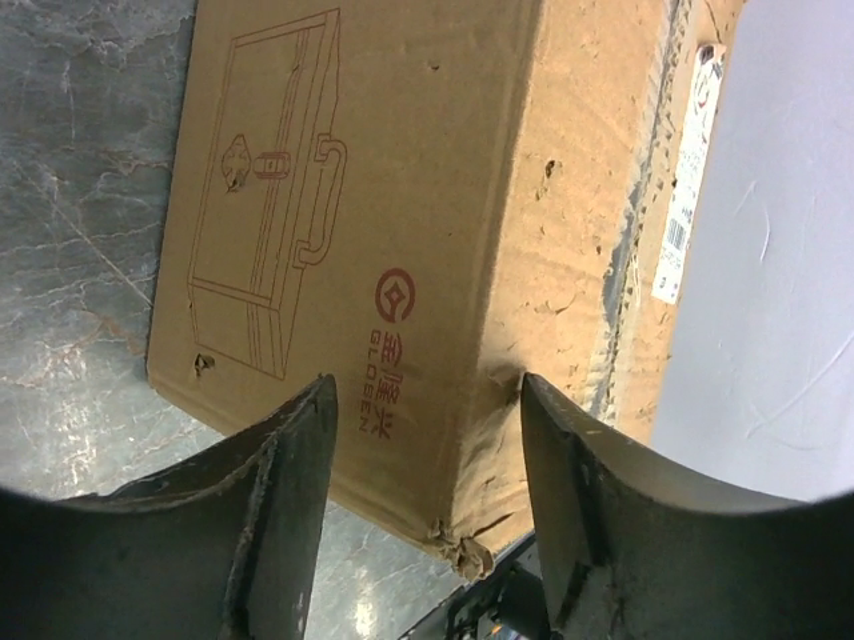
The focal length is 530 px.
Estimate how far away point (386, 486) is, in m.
0.14
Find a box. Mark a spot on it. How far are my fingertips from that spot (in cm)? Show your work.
Where the fingertips would meet: at (427, 389), depth ≈ 14.9 cm
Box: at (416, 186), depth ≈ 14.2 cm
Ahead = object depth - fingertip depth = 14.2 - 14.9 = -0.7 cm
Right of the fingertips ≈ -0.3 cm
Down from the fingertips ≈ -5.6 cm
Straight-line distance = sqrt(ahead^2 + right^2 + down^2) = sqrt((-0.7)^2 + (-0.3)^2 + (-5.6)^2) = 5.7 cm
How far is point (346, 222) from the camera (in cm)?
15.9
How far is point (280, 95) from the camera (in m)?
0.19
